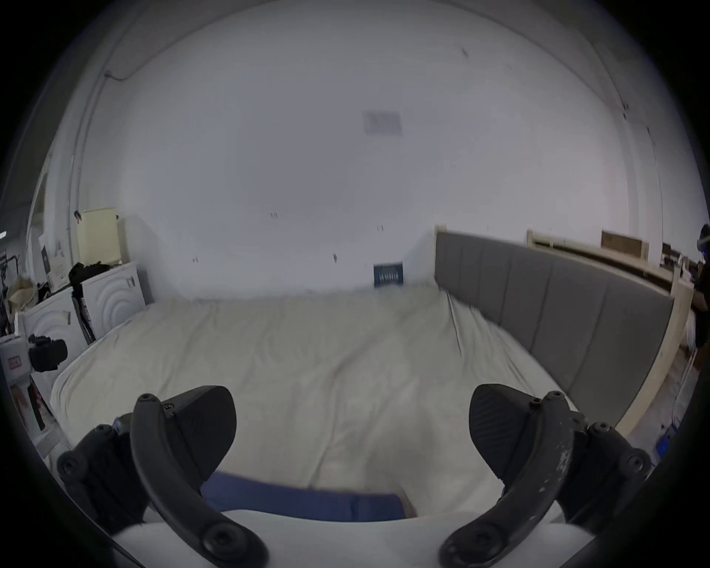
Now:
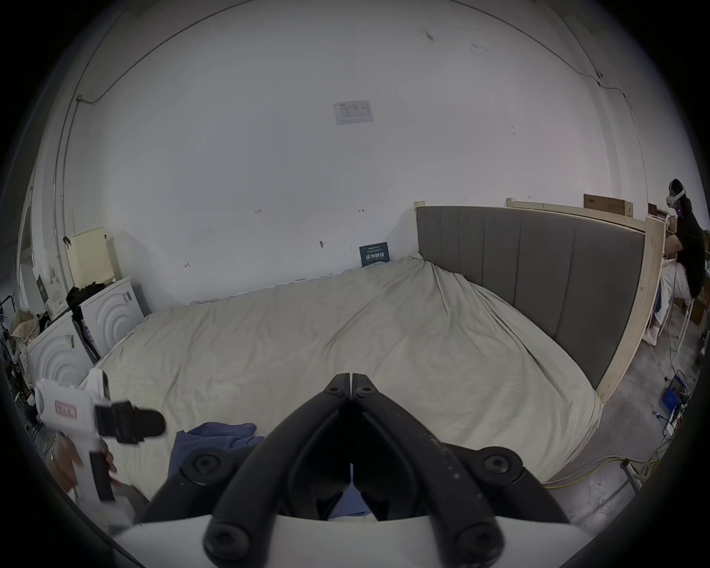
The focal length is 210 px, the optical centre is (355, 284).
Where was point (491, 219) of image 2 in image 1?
[519, 258]
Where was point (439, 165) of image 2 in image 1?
[464, 190]
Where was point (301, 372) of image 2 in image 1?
[299, 402]
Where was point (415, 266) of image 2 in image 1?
[430, 294]
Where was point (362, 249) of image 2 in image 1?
[376, 268]
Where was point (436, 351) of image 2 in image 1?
[446, 396]
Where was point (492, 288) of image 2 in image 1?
[510, 331]
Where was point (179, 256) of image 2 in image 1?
[188, 250]
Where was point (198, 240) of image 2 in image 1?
[209, 237]
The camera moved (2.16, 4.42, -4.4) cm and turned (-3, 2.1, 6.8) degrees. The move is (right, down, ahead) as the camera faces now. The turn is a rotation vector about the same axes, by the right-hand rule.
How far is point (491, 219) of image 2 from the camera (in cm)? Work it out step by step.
In image 1: (519, 258)
Lens distortion: too large to triangulate
Estimated depth ≈ 51.8 cm
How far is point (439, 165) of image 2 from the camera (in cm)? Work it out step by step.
In image 1: (464, 190)
Lens distortion: too large to triangulate
Estimated depth ≈ 114.5 cm
